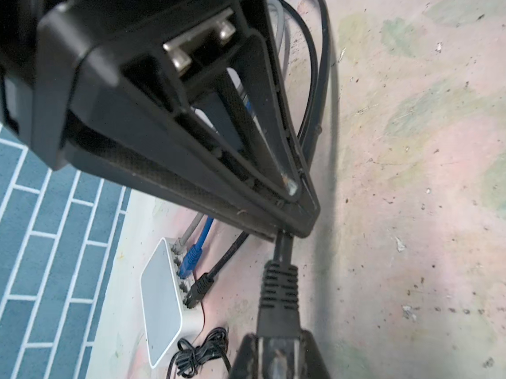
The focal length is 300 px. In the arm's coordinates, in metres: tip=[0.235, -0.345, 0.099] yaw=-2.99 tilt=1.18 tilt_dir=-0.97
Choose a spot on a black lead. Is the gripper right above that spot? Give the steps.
Black lead: pixel (203, 284)
Going straight down, the gripper lands at: (404, 346)
Error right in the picture: about -0.169 m
Error up in the picture: about 0.050 m
Picture right, in the arm's axes = (cos(yaw), sin(yaw)) = (cos(-2.99), sin(-2.99)) = (-0.989, -0.151)
Picture up, in the arm's axes = (-sin(yaw), cos(yaw)) = (0.151, -0.989)
Move = error right * picture right + error up * picture up = -0.169 * (-0.989, -0.151) + 0.050 * (0.151, -0.989) = (0.175, -0.024) m
Target = tip + move = (0.235, -0.345) + (0.175, -0.024) = (0.410, -0.369) m
Length of the move = sqrt(0.175^2 + (-0.024)^2) = 0.177 m
Lined up (within 0.02 m)? 0.177 >= 0.02, so no
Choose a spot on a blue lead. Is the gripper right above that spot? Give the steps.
Blue lead: pixel (194, 257)
Going straight down, the gripper lands at: (404, 346)
Error right in the picture: about -0.186 m
Error up in the picture: about 0.075 m
Picture right, in the arm's axes = (cos(yaw), sin(yaw)) = (cos(-2.99), sin(-2.99)) = (-0.989, -0.151)
Picture up, in the arm's axes = (-sin(yaw), cos(yaw)) = (0.151, -0.989)
Move = error right * picture right + error up * picture up = -0.186 * (-0.989, -0.151) + 0.075 * (0.151, -0.989) = (0.195, -0.046) m
Target = tip + move = (0.235, -0.345) + (0.195, -0.046) = (0.430, -0.391) m
Length of the move = sqrt(0.195^2 + (-0.046)^2) = 0.200 m
Lined up (within 0.02 m)? 0.200 >= 0.02, so no
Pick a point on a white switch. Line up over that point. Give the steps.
White switch: pixel (161, 306)
Going straight down, the gripper lands at: (404, 346)
Error right in the picture: about -0.231 m
Error up in the picture: about 0.038 m
Picture right, in the arm's axes = (cos(yaw), sin(yaw)) = (cos(-2.99), sin(-2.99)) = (-0.989, -0.151)
Picture up, in the arm's axes = (-sin(yaw), cos(yaw)) = (0.151, -0.989)
Move = error right * picture right + error up * picture up = -0.231 * (-0.989, -0.151) + 0.038 * (0.151, -0.989) = (0.234, -0.003) m
Target = tip + move = (0.235, -0.345) + (0.234, -0.003) = (0.469, -0.348) m
Length of the move = sqrt(0.234^2 + (-0.003)^2) = 0.234 m
Lined up before the move (within 0.02 m)? 0.234 >= 0.02, so no
